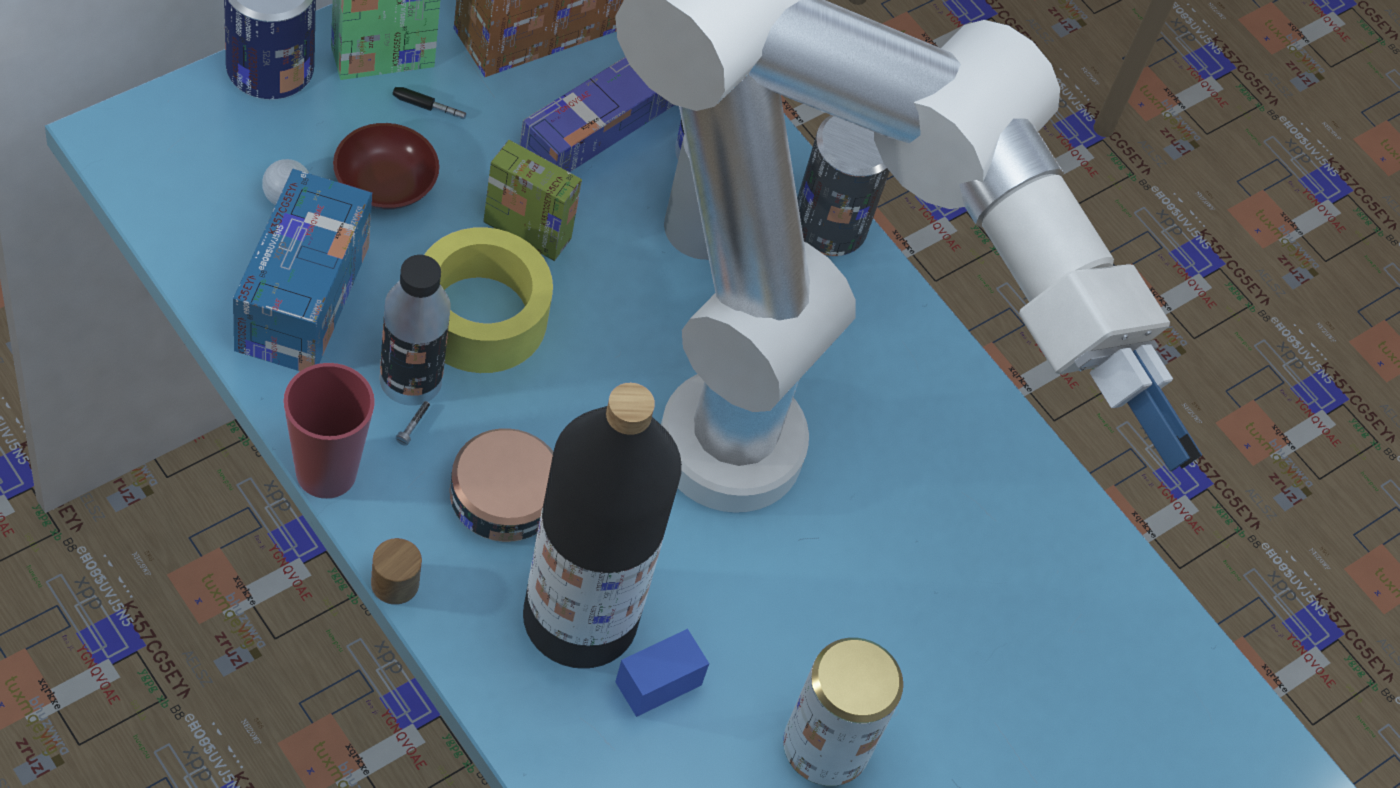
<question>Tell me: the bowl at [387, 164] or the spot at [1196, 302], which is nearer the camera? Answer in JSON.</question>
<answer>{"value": "bowl at [387, 164]"}</answer>
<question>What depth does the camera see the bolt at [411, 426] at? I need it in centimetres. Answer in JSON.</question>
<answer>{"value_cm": 191}</answer>
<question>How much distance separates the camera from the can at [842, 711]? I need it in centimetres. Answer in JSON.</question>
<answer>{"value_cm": 171}</answer>
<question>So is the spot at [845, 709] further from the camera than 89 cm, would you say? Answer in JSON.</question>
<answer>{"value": true}</answer>
